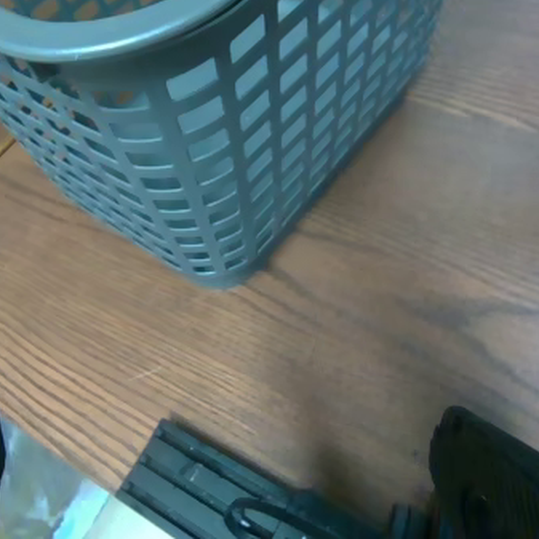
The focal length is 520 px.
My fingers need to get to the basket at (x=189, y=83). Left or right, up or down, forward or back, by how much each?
Left: 10 mm, then up: 37 mm, then forward: 172 mm.

